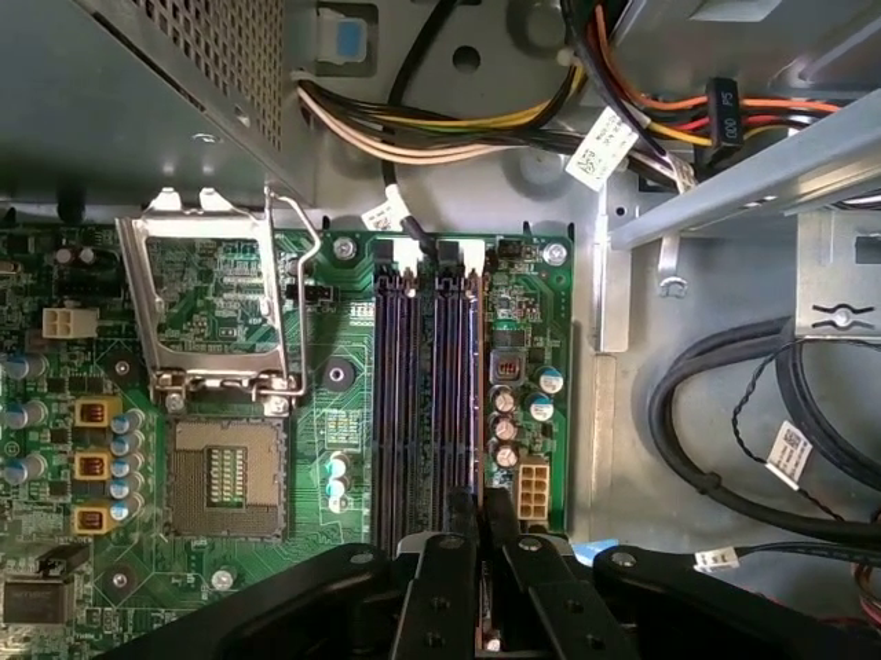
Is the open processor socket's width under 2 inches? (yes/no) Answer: Yes.
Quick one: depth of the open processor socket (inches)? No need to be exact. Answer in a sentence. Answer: It's about 7 inches away.
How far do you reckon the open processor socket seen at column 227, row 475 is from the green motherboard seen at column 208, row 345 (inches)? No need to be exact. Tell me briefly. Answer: Best guess: 2 inches.
